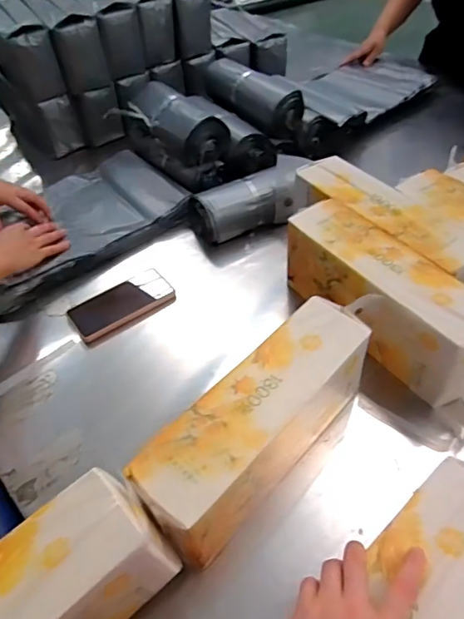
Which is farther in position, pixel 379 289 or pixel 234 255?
pixel 234 255

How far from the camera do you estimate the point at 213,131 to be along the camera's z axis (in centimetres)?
90.8

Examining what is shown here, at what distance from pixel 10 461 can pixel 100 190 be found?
1.857 feet

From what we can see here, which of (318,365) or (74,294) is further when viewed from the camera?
(74,294)

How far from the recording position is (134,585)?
42.9 centimetres

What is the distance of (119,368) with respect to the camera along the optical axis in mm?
699

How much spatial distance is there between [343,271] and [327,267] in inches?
1.25

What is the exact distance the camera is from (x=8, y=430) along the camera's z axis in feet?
2.161

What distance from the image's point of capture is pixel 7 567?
40.4cm

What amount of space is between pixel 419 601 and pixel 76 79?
1.070 m

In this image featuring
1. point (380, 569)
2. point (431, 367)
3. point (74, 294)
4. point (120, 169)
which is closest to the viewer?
point (380, 569)

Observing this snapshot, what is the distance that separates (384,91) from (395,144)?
0.444 feet

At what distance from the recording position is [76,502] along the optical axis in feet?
1.391

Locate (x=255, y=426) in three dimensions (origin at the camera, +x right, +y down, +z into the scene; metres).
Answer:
(0.024, 0.118, 0.498)

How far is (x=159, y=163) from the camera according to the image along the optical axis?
0.988 m

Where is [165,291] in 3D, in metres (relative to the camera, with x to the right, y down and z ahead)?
(-0.111, -0.030, 0.814)

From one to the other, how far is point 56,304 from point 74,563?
0.499m

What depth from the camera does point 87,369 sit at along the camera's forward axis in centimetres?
70.5

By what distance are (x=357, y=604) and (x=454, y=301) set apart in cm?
37.7

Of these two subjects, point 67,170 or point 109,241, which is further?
point 67,170

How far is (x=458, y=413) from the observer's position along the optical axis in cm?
63.7

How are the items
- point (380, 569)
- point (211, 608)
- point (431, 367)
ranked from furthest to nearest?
point (431, 367) > point (211, 608) > point (380, 569)

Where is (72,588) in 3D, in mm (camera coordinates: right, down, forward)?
(-125, 219, 386)
